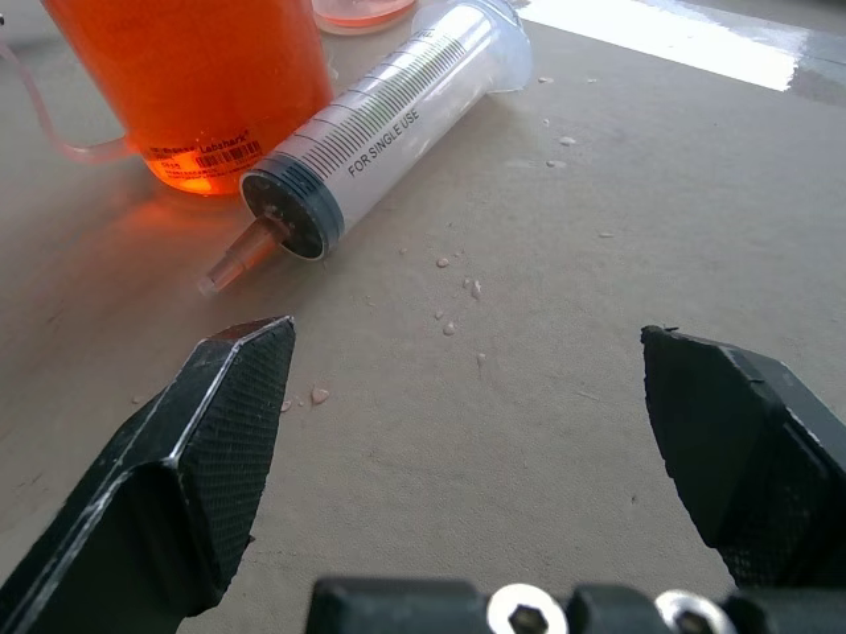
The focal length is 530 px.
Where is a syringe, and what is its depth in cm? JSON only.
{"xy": [385, 126], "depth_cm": 20.2}
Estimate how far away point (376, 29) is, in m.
0.296
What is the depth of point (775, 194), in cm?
20.3
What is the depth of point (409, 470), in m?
0.155
